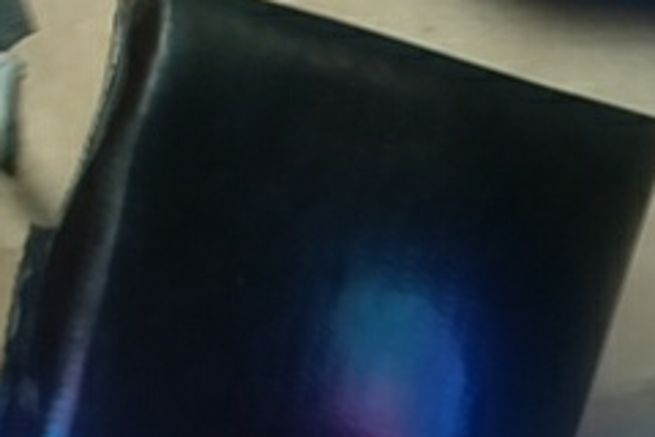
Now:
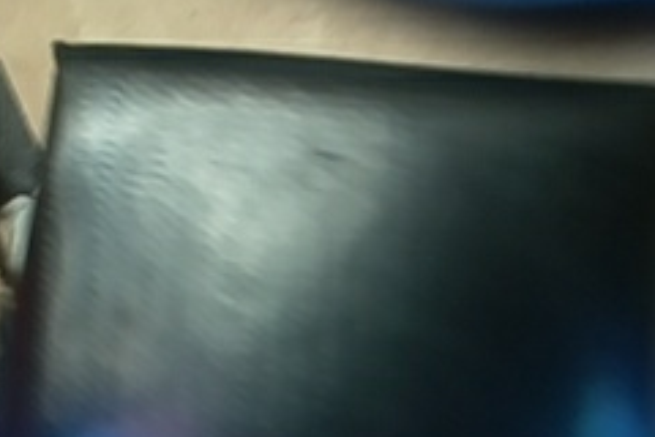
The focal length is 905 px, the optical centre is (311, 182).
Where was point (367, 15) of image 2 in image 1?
out of view
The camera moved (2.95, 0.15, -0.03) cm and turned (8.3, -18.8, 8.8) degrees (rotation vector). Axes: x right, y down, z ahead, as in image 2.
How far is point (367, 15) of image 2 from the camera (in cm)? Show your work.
In image 1: out of view, so can't triangulate
Depth ≈ 8.5 cm
